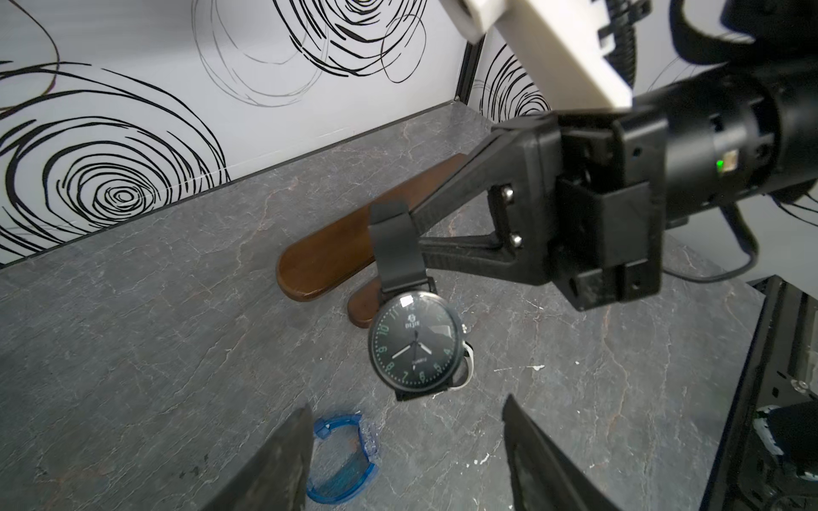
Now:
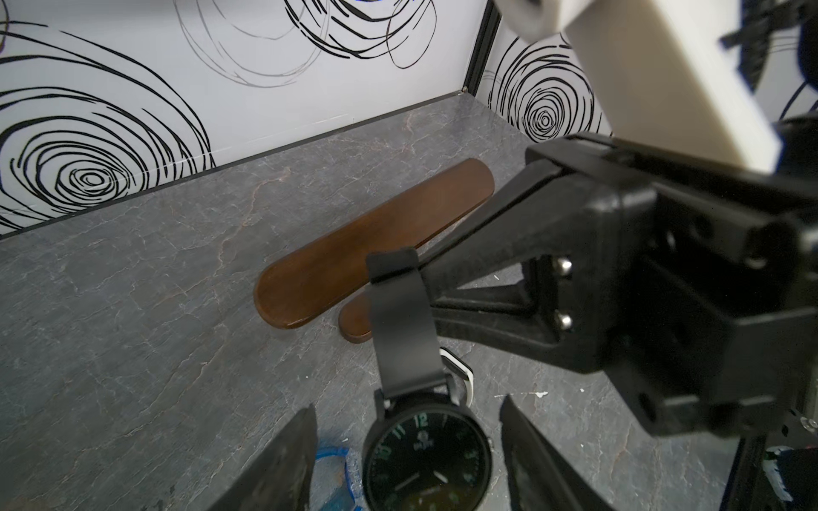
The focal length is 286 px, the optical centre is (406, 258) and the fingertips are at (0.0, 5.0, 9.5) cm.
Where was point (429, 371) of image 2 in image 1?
[415, 271]
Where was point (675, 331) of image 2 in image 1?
[582, 224]
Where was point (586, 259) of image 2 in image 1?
[521, 186]
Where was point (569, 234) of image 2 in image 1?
[507, 166]
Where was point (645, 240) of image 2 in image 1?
[559, 167]
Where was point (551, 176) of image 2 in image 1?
[499, 135]
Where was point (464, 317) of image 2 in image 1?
[444, 250]
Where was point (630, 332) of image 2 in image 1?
[563, 242]
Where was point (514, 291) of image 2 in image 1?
[487, 238]
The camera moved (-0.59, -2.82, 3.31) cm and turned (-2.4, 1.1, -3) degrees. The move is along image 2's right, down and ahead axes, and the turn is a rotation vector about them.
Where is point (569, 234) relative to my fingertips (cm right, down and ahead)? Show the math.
Same point in image 1: (507, 166)
Lens distortion: small, but non-square pixels can throw off triangulation
Estimated depth ≈ 8.0 cm
Right of the camera = (x - centre x) × depth / focal length = (569 - 406) × 8.0 / 286 = 4.6 cm
Down from the camera = (y - centre y) × depth / focal length = (234 - 258) × 8.0 / 286 = -0.7 cm
Offset = (right, down, depth) - fingertips = (4.6, -0.7, 8.0) - (0.0, 5.0, 9.5) = (4.6, -5.7, -1.5) cm
Would the fingertips close on that exact spot? no
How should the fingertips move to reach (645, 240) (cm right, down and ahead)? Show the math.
Same point in image 1: (559, 167)
Lens distortion: small
Without the rotation = (559, 167) rotated by (2.4, -1.1, 3) degrees = (559, 163)
Shift in x = 559 - 645 = -86 px
Pixels from centre = 559 - 406 = 153 px
Depth = (focal length × move right - pixels from centre × move ahead) / shift = (286 × (-0.59) - 153 × 3.31) / (-86) = (-168.74 - 506.43) / (-86) = -675.17 / (-86) = 7.9 cm
Right of the camera = (x - centre x) × depth / focal length = (645 - 406) × 7.9 / 286 = 6.6 cm
Down from the camera = (y - centre y) × depth / focal length = (240 - 258) × 7.9 / 286 = -0.5 cm
Offset = (right, down, depth) - fingertips = (6.6, -0.5, 7.9) - (0.0, 5.0, 9.5) = (6.6, -5.5, -1.6) cm
Would the fingertips close on that exact spot? no
